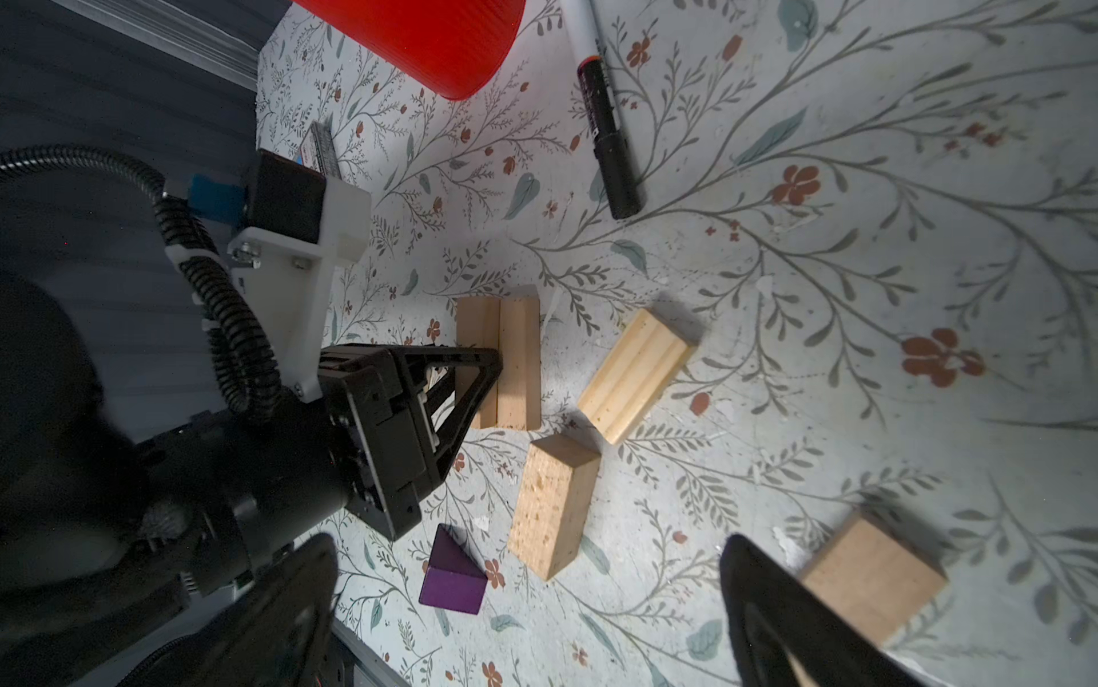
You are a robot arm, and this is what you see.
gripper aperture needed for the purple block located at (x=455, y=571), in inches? 1.6 inches
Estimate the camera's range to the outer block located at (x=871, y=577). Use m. 0.130 metres
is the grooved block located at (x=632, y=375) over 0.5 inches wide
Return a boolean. True
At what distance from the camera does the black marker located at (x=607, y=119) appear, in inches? 7.8 inches
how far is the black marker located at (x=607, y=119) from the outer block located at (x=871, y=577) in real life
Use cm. 20.7 centimetres
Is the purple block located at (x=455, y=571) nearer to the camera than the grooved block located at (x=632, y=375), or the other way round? The grooved block
